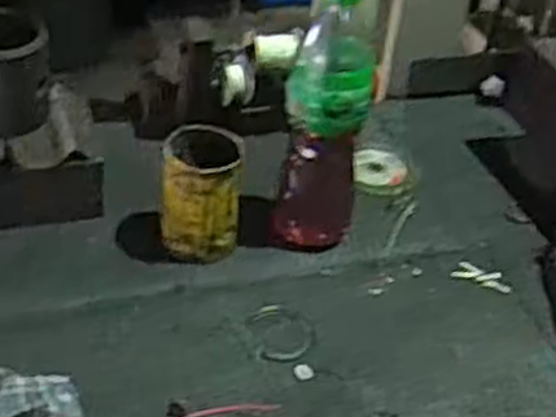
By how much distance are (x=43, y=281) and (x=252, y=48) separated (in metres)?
0.356

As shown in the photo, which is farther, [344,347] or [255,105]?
[255,105]

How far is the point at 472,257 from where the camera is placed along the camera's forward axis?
0.968 meters

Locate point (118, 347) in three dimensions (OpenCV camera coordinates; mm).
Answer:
(-142, 124, 819)

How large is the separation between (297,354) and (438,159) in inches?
15.52

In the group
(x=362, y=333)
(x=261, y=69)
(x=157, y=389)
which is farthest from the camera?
(x=261, y=69)

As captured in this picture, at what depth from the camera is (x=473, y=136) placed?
1150mm

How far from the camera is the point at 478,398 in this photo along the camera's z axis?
2.667 feet

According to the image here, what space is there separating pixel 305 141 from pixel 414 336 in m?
0.213

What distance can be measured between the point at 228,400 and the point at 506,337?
28.0cm

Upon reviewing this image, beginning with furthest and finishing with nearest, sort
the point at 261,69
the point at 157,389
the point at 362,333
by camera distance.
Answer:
the point at 261,69 → the point at 362,333 → the point at 157,389

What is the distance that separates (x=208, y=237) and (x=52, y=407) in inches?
9.28

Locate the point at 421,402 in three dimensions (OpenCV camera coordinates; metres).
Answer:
(0.126, 0.170, 0.806)

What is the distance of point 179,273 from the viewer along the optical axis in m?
0.904

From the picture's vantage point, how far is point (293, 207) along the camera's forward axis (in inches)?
36.46

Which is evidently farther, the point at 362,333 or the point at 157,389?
the point at 362,333

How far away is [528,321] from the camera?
90.1 centimetres

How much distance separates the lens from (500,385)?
826 millimetres

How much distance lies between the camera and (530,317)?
906 millimetres

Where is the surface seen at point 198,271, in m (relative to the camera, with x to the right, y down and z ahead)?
(-0.078, 0.062, 0.910)

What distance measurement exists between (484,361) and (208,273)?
27.7cm

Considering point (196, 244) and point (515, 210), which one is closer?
point (196, 244)

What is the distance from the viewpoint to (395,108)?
119.3 cm
